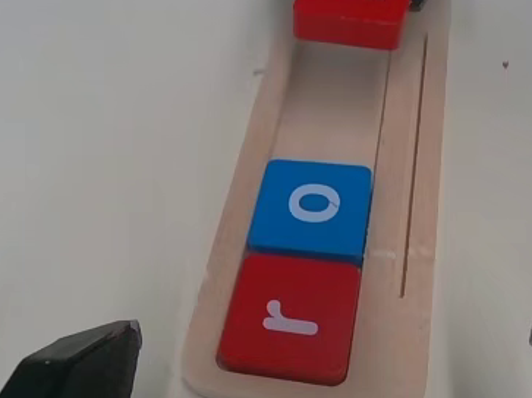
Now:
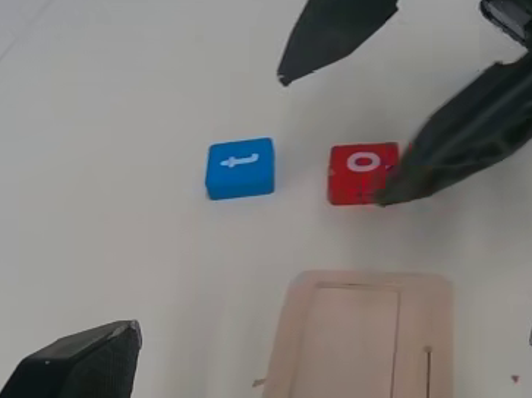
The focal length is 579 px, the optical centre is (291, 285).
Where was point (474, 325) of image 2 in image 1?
[475, 33]
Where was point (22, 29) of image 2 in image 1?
out of view
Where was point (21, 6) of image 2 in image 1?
out of view
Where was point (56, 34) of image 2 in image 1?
out of view
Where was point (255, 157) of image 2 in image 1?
out of view
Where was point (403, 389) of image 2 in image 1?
[403, 72]
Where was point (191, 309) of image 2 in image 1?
[192, 21]
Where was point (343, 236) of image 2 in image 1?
out of view
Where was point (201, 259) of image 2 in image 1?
out of view
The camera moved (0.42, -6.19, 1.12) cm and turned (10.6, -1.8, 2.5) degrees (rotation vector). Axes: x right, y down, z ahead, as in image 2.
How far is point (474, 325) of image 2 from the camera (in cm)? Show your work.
Same point in image 1: (475, 33)
Lens distortion: small
Corrected for the turn = (475, 33) rotated by (-10.6, 1.8, -2.5) degrees = (475, 143)
Disparity in y = 143 − 325 = -182 px
Pixels from centre = 143 − 285 = -142 px
Depth = (focal length × move down − pixels from centre × move ahead) / disparity = (579 × (-6.19) − (-142) × 1.12) / (-182) = (-3584.01 − (-159.04)) / (-182) = -3424.97 / (-182) = 18.8 cm
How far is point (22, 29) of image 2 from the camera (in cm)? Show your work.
Same point in image 1: out of view, so can't triangulate
Depth ≈ 39.3 cm
